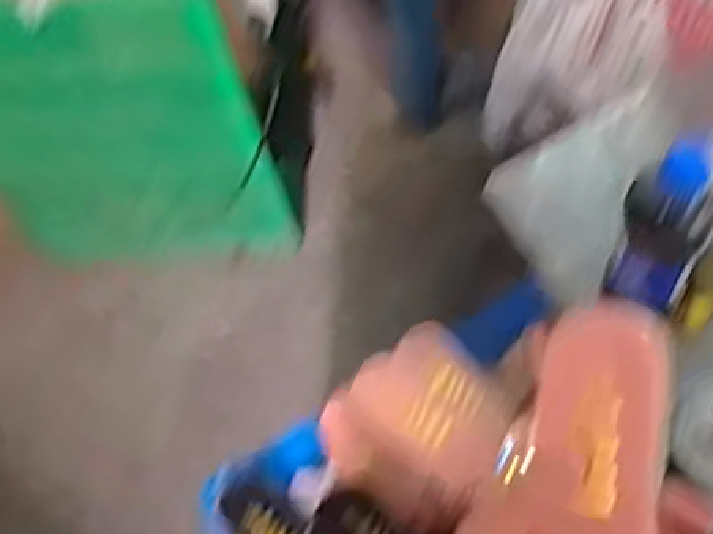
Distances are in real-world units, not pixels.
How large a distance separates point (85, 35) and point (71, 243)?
0.384 metres

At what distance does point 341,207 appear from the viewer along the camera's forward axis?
1.727 meters

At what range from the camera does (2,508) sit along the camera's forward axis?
1654mm

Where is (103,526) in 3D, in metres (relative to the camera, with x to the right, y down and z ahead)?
(-0.389, 0.408, 1.633)

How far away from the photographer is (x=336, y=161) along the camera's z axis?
176.0 centimetres

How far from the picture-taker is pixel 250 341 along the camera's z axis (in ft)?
5.498

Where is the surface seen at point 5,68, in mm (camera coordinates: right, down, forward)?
(-415, -234, 1331)

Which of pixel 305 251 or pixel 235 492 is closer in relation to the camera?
pixel 235 492

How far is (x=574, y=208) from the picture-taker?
0.878 metres

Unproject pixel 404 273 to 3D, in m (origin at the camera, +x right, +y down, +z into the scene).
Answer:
(0.078, 0.012, 1.614)

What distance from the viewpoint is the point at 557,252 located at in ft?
2.892

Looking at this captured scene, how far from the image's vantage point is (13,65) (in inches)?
52.45

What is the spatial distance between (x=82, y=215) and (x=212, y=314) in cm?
25.0

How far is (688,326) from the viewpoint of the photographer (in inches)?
30.94

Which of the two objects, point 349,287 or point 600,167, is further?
point 349,287

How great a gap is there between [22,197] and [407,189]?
553 mm

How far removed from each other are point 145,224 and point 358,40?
459 mm

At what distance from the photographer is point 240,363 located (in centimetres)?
167.5

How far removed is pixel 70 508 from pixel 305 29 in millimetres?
948

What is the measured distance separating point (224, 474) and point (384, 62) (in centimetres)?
93.0
